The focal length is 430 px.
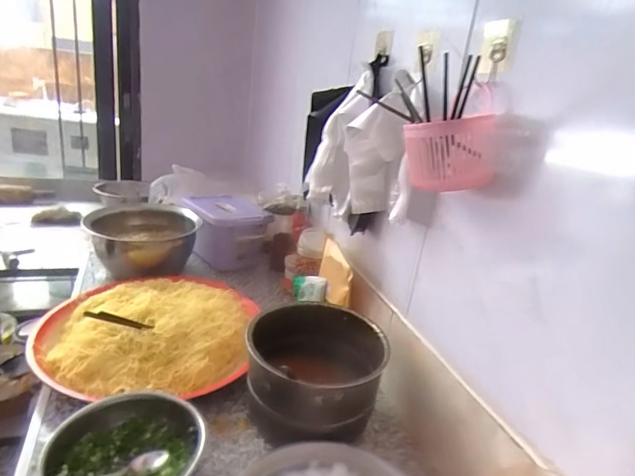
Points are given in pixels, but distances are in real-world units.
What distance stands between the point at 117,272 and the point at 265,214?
17.12 inches

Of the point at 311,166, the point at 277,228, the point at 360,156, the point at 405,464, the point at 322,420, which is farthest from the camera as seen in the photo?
the point at 277,228

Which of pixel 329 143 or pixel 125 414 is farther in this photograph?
pixel 329 143

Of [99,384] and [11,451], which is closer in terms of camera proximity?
[99,384]

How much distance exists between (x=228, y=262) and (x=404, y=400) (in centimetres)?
69.3

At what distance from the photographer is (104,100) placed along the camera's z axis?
2094mm

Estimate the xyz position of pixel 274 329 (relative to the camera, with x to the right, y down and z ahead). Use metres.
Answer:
(-0.089, 0.191, 0.900)

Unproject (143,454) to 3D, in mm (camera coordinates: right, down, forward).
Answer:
(-253, 316, 632)

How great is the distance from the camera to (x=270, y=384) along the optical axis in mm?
647

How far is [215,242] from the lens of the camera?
4.169 ft

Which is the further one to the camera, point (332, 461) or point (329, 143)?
point (329, 143)

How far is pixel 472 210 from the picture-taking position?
62.3 centimetres

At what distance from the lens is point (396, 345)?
0.81 metres

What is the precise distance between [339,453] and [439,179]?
0.42 metres

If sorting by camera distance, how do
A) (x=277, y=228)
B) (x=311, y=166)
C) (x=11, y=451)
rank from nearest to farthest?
(x=311, y=166), (x=277, y=228), (x=11, y=451)

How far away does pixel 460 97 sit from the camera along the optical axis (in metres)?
0.50

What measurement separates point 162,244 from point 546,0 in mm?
973

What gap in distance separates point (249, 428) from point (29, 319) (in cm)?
180.3

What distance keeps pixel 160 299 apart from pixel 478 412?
0.63 m

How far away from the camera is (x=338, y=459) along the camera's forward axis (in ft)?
2.07

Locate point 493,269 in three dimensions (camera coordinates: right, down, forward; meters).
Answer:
(0.272, 0.048, 0.669)

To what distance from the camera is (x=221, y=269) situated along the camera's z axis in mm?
1313

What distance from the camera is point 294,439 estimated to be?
647 mm
